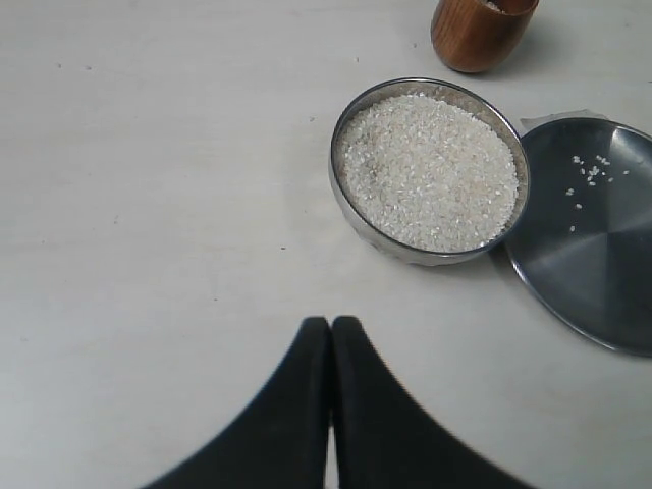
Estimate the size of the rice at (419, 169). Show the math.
True span ≈ 12.8 cm
Opposite edges: (342, 131), (511, 216)
Span in the image = √((511 − 342)² + (216 − 131)²) = 189 px
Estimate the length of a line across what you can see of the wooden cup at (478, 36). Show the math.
True span ≈ 7.3 cm
Opposite edges: (431, 36), (521, 36)
Span in the image = 521 − 431 = 90 px
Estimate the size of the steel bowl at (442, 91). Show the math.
True span ≈ 14.0 cm
Opposite edges: (329, 172), (529, 172)
Span in the image = 529 − 329 = 200 px
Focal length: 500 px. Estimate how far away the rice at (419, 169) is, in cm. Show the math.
Depth = focal length × true span / span in the image = 500 × 12.8 / 189 = 33.9 cm
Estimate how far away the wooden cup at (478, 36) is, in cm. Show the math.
Depth = focal length × true span / span in the image = 500 × 7.3 / 90 = 40.6 cm
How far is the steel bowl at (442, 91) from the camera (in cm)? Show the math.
Depth = focal length × true span / span in the image = 500 × 14.0 / 200 = 35.0 cm
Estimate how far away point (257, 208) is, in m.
0.378
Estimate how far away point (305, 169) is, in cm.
39.8
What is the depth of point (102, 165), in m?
0.375
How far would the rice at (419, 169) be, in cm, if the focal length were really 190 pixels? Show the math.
Depth = focal length × true span / span in the image = 190 × 12.8 / 189 = 12.9 cm
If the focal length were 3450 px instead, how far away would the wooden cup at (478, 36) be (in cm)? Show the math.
Depth = focal length × true span / span in the image = 3450 × 7.3 / 90 = 279.8 cm
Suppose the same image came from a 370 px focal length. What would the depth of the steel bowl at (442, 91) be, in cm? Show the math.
Depth = focal length × true span / span in the image = 370 × 14.0 / 200 = 25.9 cm
